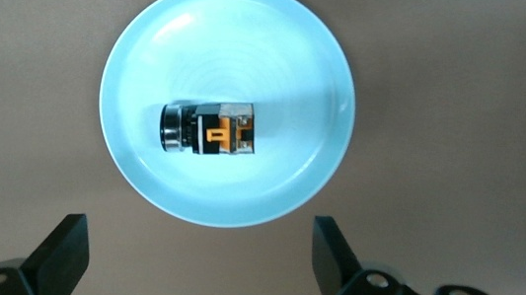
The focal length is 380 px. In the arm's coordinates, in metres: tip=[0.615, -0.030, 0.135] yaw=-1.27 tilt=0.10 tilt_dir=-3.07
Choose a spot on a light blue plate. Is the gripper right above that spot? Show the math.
Light blue plate: pixel (219, 40)
Going straight down, the gripper lands at: (212, 153)
Offset right in the picture: about 0.005 m
Offset up in the picture: about 0.076 m
Picture right, in the arm's axes = (cos(yaw), sin(yaw)) = (cos(-1.27), sin(-1.27)) = (0.296, -0.955)
Picture up, in the arm's axes = (-sin(yaw), cos(yaw)) = (0.955, 0.296)
Move = offset right * picture right + offset up * picture up = 0.005 * (0.296, -0.955) + 0.076 * (0.955, 0.296) = (0.074, 0.018) m
Goal = tip + move = (0.615, -0.030) + (0.074, 0.018) = (0.689, -0.012) m
Length of the move = sqrt(0.074^2 + 0.018^2) = 0.076 m
Lined up (within 0.02 m)? 0.076 >= 0.02, so no
